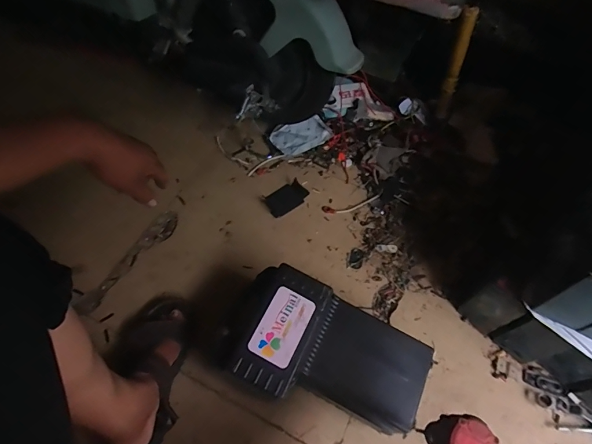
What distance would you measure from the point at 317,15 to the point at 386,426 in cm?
77.5

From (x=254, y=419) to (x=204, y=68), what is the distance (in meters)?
0.769

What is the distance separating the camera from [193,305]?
0.793 m

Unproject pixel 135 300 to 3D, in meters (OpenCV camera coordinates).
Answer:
(-0.350, 0.171, 0.816)

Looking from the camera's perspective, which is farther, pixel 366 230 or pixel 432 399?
pixel 366 230

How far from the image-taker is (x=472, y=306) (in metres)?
0.783

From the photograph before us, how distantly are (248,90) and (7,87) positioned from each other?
742 millimetres

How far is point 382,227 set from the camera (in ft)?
3.078

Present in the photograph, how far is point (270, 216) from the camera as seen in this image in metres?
0.943

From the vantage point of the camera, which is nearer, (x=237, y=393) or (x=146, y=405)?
(x=146, y=405)

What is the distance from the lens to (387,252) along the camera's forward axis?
90.1 cm

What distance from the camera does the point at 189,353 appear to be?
75.8 cm

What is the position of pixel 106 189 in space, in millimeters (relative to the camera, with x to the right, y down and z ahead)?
(-424, -73, 840)

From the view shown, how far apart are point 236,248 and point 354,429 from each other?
0.452m

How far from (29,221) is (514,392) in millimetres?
1040

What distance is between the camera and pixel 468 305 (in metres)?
0.793

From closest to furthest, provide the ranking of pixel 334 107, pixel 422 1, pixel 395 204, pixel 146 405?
pixel 146 405, pixel 422 1, pixel 395 204, pixel 334 107

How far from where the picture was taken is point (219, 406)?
2.404 ft

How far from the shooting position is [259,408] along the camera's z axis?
72.6 cm

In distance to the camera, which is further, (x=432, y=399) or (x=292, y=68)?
(x=292, y=68)

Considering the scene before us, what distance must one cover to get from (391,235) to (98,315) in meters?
0.689

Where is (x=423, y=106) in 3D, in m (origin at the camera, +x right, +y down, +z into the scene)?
(0.365, -0.330, 1.077)

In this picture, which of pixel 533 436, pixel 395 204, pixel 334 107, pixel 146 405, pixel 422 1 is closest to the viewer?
pixel 146 405
